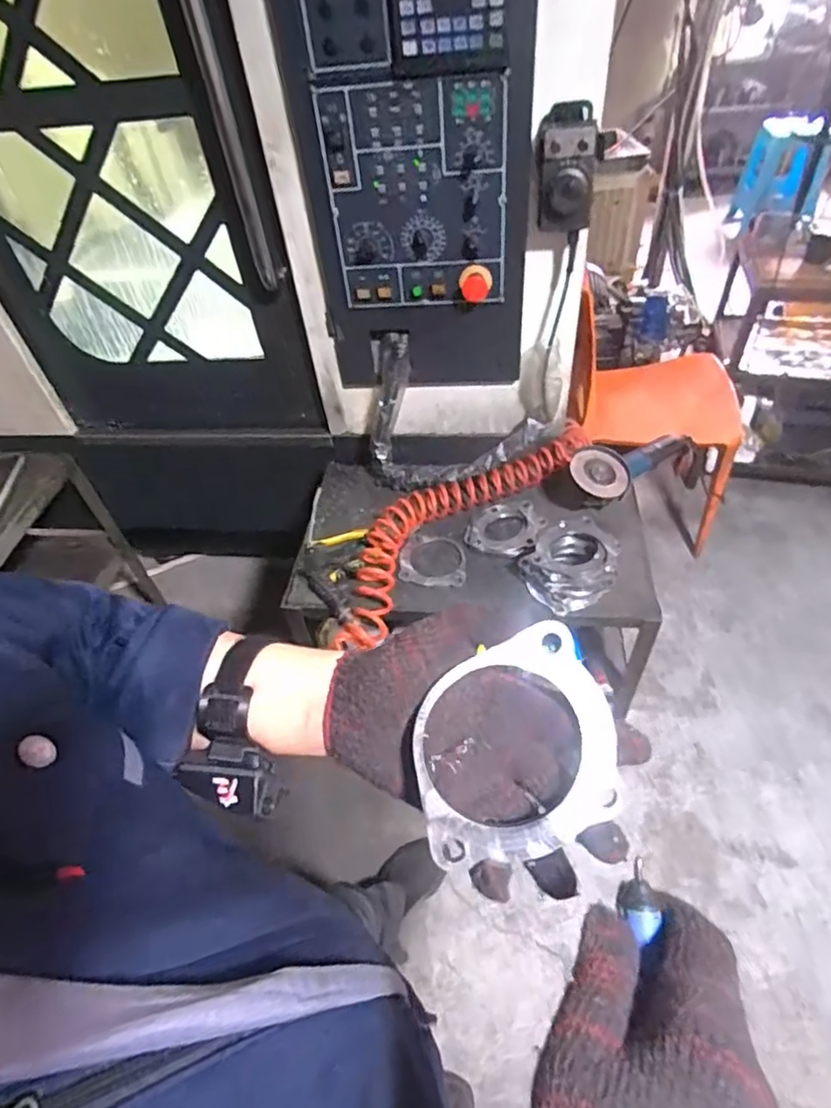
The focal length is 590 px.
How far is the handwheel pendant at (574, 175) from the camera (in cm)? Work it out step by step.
Endpoints: (587, 100), (546, 232)
Physical span ≈ 19.1 cm
Span in the image = √((587 − 546)² + (232 − 100)²) = 138 px
Depth = focal length × physical span ÷ span in the image = 590 × 19.1 ÷ 138 = 81.7 cm
